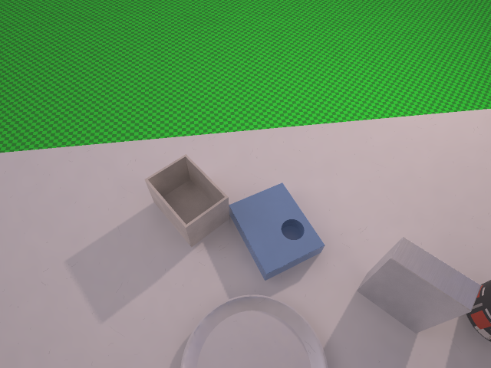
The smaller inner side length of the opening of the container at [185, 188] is 5.8 cm.
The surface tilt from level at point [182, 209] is 0°.
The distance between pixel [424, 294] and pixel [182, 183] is 32.4 cm.
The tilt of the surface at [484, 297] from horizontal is 90°.
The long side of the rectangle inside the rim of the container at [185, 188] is 8.3 cm.
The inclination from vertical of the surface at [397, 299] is 0°.
